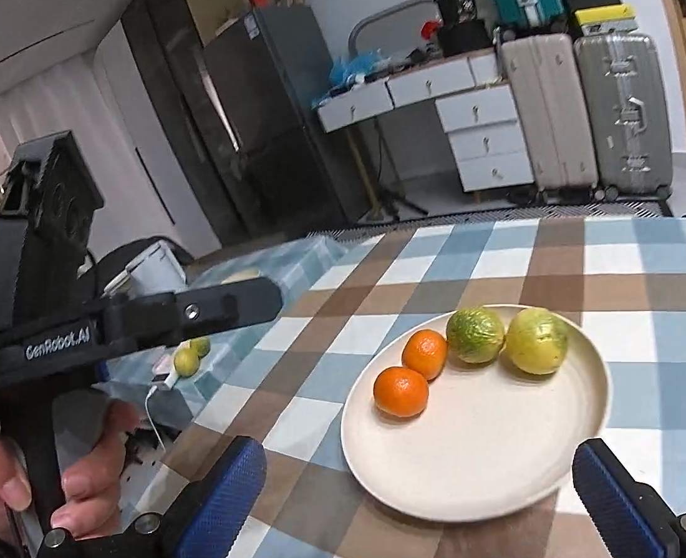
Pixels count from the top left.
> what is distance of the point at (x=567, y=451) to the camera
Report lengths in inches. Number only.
7.2
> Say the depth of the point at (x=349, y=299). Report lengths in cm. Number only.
48.6
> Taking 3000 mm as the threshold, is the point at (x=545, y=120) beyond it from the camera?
no
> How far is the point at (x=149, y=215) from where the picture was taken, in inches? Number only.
119.3
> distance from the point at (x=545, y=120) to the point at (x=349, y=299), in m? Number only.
1.350
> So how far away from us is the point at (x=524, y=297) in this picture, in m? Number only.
0.340
